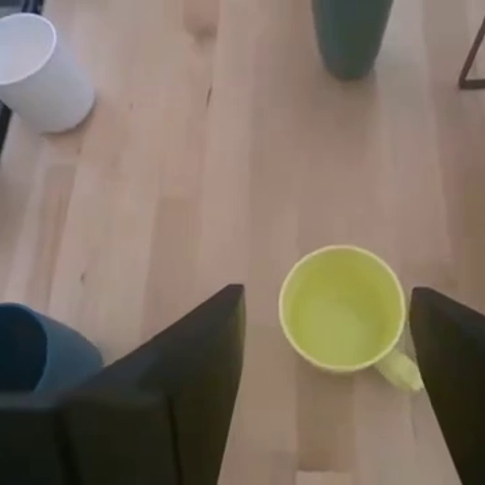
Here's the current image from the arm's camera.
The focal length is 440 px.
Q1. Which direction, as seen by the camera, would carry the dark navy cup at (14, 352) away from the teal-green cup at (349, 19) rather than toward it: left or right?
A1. Left.

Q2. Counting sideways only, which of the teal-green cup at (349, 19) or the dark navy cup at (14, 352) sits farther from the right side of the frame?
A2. The dark navy cup.

